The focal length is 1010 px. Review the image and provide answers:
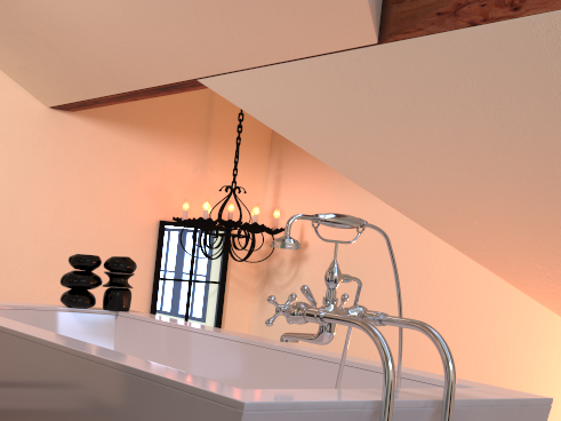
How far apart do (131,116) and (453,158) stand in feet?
8.97

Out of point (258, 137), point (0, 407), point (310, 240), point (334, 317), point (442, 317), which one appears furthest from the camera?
point (258, 137)

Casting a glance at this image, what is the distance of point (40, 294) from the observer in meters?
5.13

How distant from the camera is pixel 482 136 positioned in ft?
9.43

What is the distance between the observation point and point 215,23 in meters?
3.43

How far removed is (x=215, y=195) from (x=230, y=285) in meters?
0.52

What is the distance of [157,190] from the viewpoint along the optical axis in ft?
18.0

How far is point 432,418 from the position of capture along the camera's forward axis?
1994mm

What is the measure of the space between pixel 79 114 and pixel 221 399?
12.0 ft

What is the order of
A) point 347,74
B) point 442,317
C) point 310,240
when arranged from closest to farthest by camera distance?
point 347,74 < point 442,317 < point 310,240

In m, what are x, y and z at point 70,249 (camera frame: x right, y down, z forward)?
(-1.08, 0.20, 5.21)

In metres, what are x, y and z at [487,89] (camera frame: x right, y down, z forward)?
(0.56, -0.33, 2.76)

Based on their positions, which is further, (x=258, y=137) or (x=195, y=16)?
(x=258, y=137)

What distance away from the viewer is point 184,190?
558cm

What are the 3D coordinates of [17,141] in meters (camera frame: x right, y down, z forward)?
(-1.30, -0.34, 5.05)

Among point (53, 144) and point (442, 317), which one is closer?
point (442, 317)

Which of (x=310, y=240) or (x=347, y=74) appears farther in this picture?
(x=310, y=240)

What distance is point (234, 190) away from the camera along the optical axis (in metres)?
5.33

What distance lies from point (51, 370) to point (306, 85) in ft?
4.53

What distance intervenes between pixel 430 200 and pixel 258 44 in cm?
77

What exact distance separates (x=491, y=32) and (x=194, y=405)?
1326 mm

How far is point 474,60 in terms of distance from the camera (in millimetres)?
2738

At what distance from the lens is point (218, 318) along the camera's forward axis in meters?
5.68
